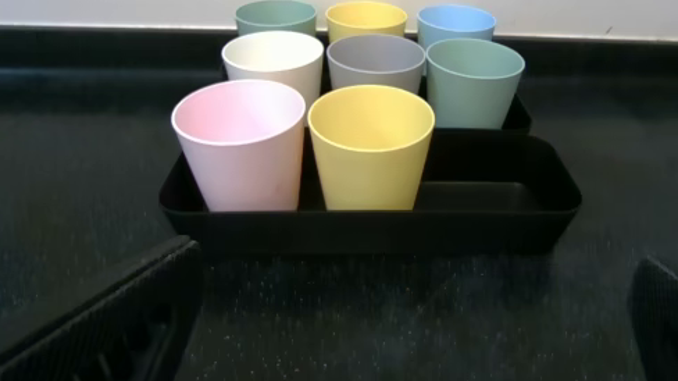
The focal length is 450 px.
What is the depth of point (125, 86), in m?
0.462
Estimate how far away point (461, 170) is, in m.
0.349
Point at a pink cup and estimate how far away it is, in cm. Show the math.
Position in the image: (238, 120)
Opposite edges: (238, 81), (238, 210)
Span in the image = 210 - 81 = 129 px
Actual span ≈ 8.2 cm
Depth = focal length * actual span / span in the image = 450 * 8.2 / 129 = 28.6 cm
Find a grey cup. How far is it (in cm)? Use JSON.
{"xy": [373, 59], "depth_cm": 36.3}
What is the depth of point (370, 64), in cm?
36.3
